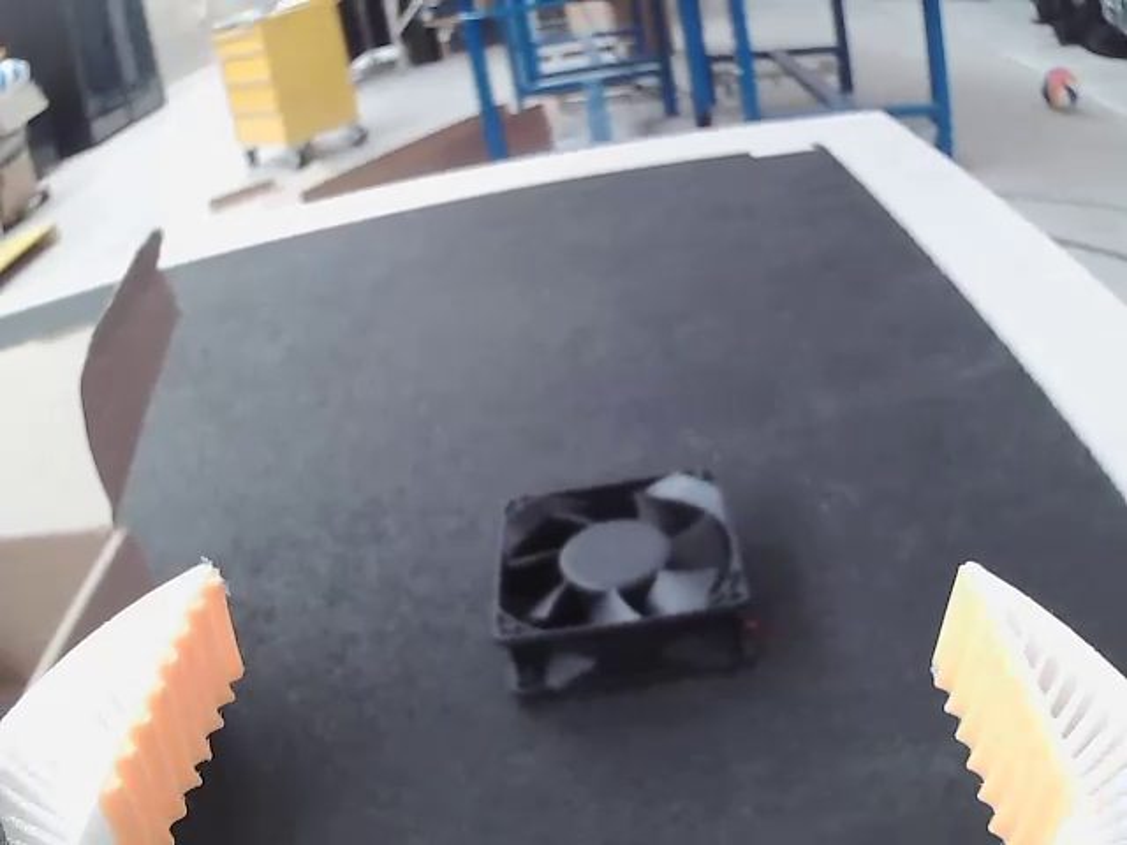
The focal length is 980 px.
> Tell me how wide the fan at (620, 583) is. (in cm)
Around 9.2 centimetres, I'd say.
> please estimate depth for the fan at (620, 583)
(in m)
The fan at (620, 583) sits about 0.359 metres away.
